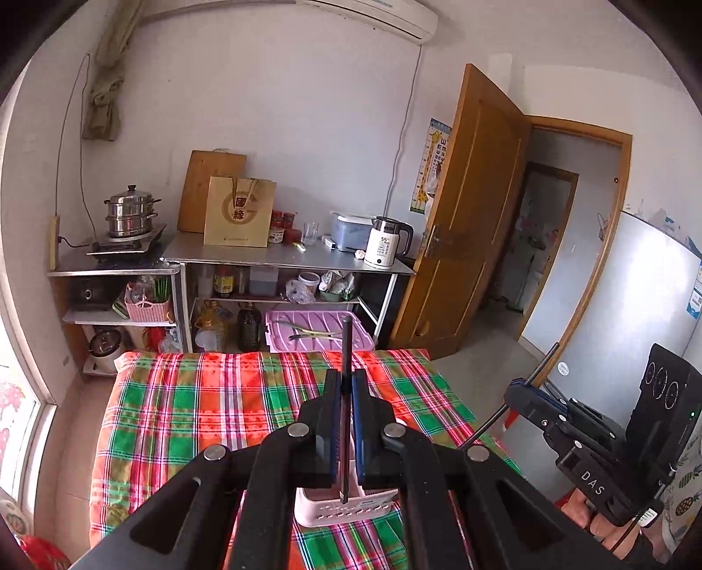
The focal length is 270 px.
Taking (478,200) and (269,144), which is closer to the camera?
(269,144)

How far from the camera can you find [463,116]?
40.19 inches

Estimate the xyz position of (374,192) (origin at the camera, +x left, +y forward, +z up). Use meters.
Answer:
(-0.161, 1.558, 0.706)

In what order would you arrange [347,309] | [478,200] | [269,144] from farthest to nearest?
1. [347,309]
2. [478,200]
3. [269,144]

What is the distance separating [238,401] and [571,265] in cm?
295.2

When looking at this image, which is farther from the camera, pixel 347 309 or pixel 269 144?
pixel 347 309

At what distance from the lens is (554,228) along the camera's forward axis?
2645mm

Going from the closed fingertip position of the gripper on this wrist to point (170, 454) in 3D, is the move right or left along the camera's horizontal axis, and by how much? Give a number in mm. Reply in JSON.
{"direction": "left", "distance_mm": 284}

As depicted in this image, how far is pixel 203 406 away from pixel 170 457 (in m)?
0.129

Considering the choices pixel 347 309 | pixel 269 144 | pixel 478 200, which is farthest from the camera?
pixel 347 309

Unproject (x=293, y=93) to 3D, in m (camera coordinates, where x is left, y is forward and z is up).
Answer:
(0.292, 1.092, 1.152)

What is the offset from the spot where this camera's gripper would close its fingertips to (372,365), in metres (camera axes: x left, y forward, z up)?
(-0.061, 0.528, -0.109)

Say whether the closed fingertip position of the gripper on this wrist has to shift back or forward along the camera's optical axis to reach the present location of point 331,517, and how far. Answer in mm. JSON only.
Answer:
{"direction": "forward", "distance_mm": 157}

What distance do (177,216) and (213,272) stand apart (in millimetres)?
394

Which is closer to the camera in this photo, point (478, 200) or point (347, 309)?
point (478, 200)

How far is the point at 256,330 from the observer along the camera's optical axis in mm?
1533

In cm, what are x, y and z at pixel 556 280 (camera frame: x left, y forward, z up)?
(-216.1, 218.0, 27.7)

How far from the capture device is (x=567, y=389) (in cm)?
77.8

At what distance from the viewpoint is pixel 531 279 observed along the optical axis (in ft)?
10.924

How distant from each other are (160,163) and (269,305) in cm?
105.7

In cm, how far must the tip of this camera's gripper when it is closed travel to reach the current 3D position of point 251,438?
36.8

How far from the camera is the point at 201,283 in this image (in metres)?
1.277

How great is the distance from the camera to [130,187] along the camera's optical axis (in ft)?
2.675

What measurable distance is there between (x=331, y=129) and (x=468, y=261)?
115.0cm

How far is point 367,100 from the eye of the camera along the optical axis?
4.032 feet

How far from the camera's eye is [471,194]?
130.5 centimetres

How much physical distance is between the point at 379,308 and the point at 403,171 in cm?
89.4
